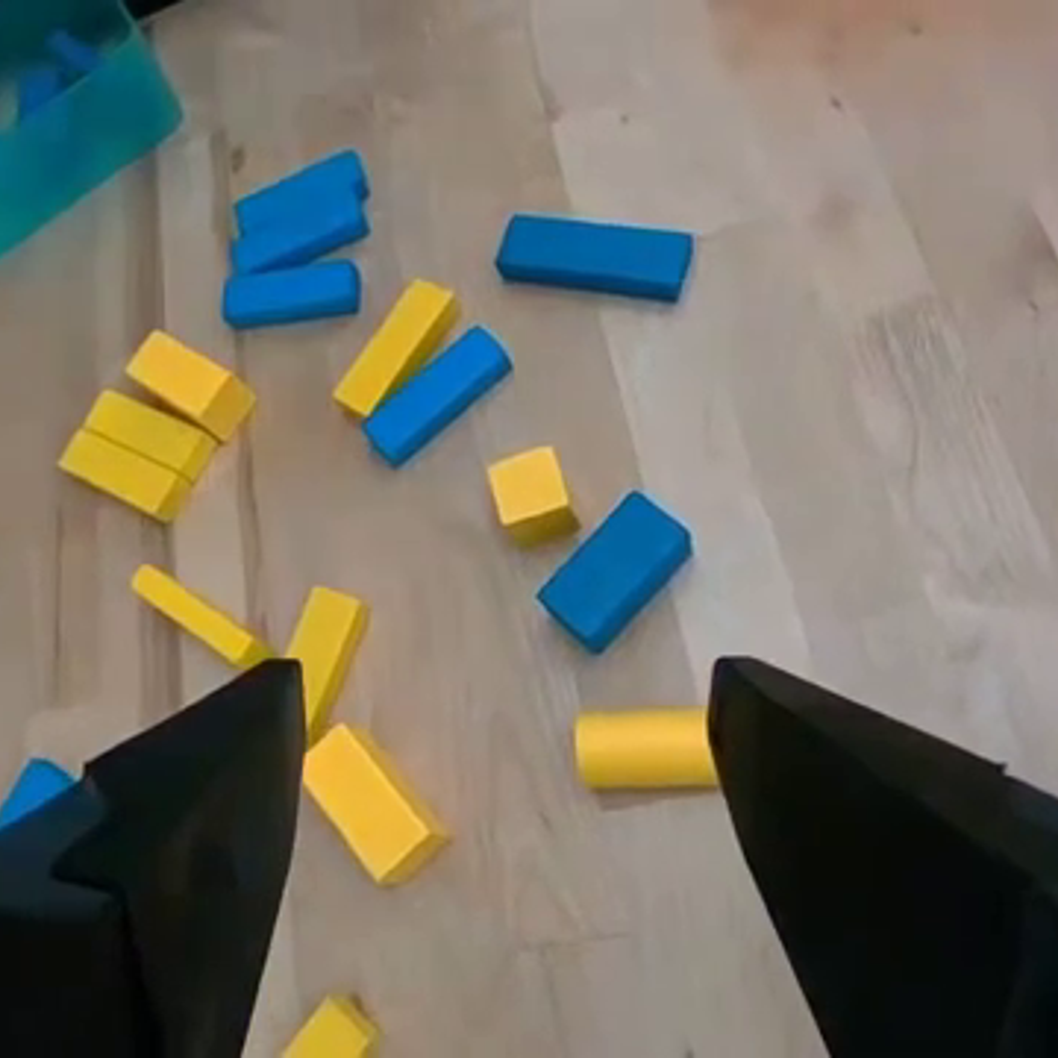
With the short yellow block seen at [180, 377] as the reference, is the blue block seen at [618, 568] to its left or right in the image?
right
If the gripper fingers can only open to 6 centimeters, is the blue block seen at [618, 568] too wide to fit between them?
no
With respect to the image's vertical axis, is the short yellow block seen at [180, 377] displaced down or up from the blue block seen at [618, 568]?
up
